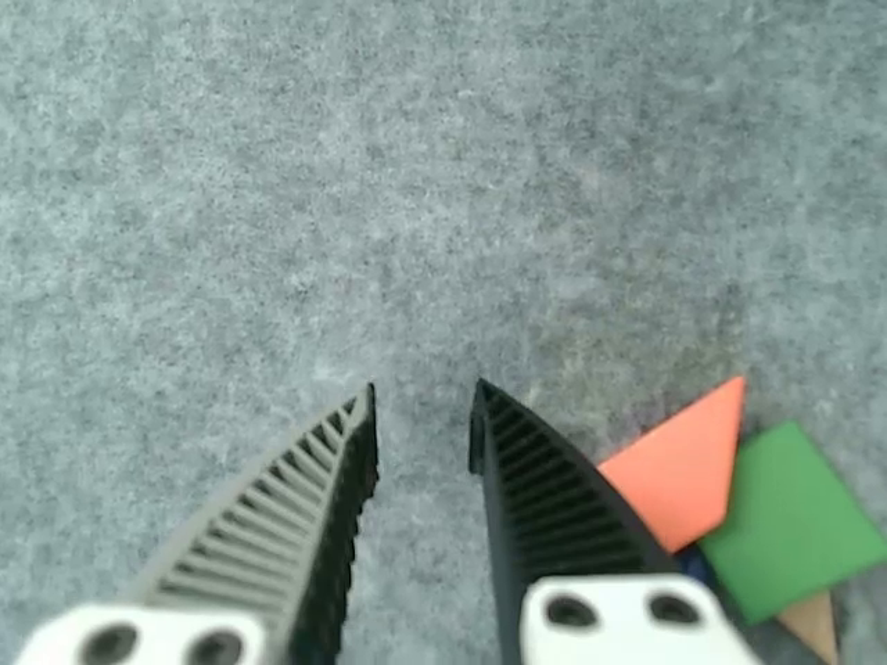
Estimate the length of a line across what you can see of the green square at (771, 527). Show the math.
Physical size ≈ 3.4 cm
Endpoints: (711, 564), (843, 485)
Size in pixels = √((843 - 711)² + (564 - 485)²) = 154 px
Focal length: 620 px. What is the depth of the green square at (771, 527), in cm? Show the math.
Depth = focal length × physical size / size in pixels = 620 × 3.4 / 154 = 13.7 cm
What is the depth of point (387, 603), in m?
0.157
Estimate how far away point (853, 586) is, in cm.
15.7
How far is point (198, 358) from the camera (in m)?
0.163
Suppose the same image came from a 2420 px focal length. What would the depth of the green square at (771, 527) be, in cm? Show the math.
Depth = focal length × physical size / size in pixels = 2420 × 3.4 / 154 = 53.4 cm
